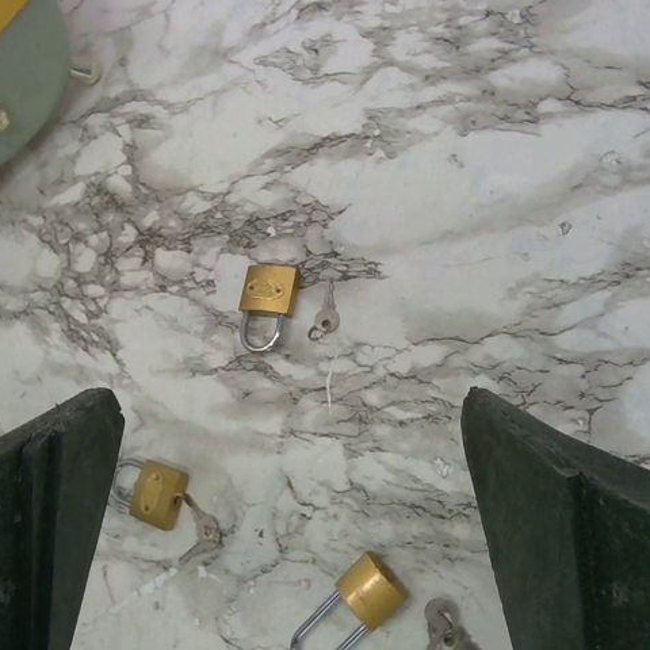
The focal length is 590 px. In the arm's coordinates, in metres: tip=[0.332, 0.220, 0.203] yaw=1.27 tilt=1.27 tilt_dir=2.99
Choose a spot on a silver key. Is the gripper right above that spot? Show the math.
Silver key: pixel (328, 318)
Where the gripper would land: (452, 478)
Offset right in the image ≈ -0.066 m
Offset up in the image ≈ 0.099 m
Image right, in the arm's axes = (cos(yaw), sin(yaw)) = (cos(1.27), sin(1.27)) = (0.296, 0.955)
Image up, in the arm's axes = (-sin(yaw), cos(yaw)) = (-0.955, 0.296)
Move = offset right * image right + offset up * image up = -0.066 * (0.296, 0.955) + 0.099 * (-0.955, 0.296) = (-0.114, -0.034) m
Target = tip + move = (0.332, 0.220) + (-0.114, -0.034) = (0.218, 0.186) m
Distance to move = sqrt((-0.114)^2 + (-0.034)^2) = 0.119 m
Lined up (within 0.02 m)? 0.119 >= 0.02, so no
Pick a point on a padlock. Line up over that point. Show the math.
Padlock: pixel (271, 278)
Where the gripper would land: (452, 478)
Offset right in the image ≈ -0.102 m
Offset up in the image ≈ 0.130 m
Image right, in the arm's axes = (cos(yaw), sin(yaw)) = (cos(1.27), sin(1.27)) = (0.296, 0.955)
Image up, in the arm's axes = (-sin(yaw), cos(yaw)) = (-0.955, 0.296)
Move = offset right * image right + offset up * image up = -0.102 * (0.296, 0.955) + 0.130 * (-0.955, 0.296) = (-0.154, -0.059) m
Target = tip + move = (0.332, 0.220) + (-0.154, -0.059) = (0.178, 0.161) m
Distance to move = sqrt((-0.154)^2 + (-0.059)^2) = 0.165 m
Lined up to begin with (within 0.02 m)? 0.165 >= 0.02, so no
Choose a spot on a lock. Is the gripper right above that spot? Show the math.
Lock: pixel (152, 504)
Where the gripper would land: (452, 478)
Offset right in the image ≈ -0.186 m
Offset up in the image ≈ -0.007 m
Image right, in the arm's axes = (cos(yaw), sin(yaw)) = (cos(1.27), sin(1.27)) = (0.296, 0.955)
Image up, in the arm's axes = (-sin(yaw), cos(yaw)) = (-0.955, 0.296)
Move = offset right * image right + offset up * image up = -0.186 * (0.296, 0.955) + (-0.007) * (-0.955, 0.296) = (-0.048, -0.180) m
Target = tip + move = (0.332, 0.220) + (-0.048, -0.180) = (0.284, 0.040) m
Distance to move = sqrt((-0.048)^2 + (-0.180)^2) = 0.186 m
Lined up (within 0.02 m)? 0.186 >= 0.02, so no
